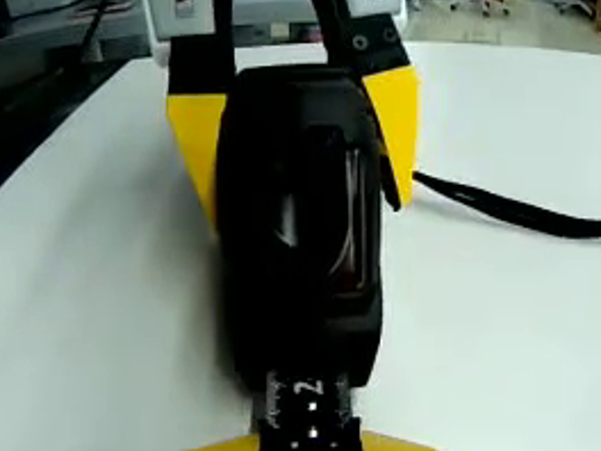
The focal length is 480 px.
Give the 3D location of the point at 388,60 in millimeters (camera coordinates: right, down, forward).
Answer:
(31, -59, 164)

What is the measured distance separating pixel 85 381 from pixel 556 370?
0.167 m

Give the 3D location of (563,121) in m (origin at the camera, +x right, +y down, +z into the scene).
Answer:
(0.191, -0.075, 0.308)

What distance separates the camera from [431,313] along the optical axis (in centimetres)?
17.5

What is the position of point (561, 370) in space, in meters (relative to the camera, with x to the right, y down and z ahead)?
(0.091, 0.052, 0.147)

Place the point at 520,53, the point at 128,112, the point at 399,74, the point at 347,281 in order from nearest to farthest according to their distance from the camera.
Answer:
1. the point at 347,281
2. the point at 399,74
3. the point at 128,112
4. the point at 520,53

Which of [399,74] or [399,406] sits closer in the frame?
[399,406]

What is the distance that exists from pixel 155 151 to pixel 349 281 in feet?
0.711

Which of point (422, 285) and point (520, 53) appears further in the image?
point (520, 53)

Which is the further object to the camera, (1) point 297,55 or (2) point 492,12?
(2) point 492,12

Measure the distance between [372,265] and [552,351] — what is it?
0.285 ft

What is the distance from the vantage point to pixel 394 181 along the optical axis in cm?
16.6

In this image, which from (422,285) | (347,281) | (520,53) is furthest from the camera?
(520,53)

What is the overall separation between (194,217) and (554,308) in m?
0.170

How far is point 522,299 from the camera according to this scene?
0.578 ft

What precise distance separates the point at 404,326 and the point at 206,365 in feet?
0.238

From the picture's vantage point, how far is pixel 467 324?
0.169 m

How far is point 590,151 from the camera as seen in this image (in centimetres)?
27.2

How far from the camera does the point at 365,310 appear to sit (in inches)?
4.73

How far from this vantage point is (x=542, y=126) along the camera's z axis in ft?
0.992

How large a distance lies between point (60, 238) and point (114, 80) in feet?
0.858

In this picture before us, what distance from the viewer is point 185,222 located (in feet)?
0.761

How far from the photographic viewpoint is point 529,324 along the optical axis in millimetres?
165
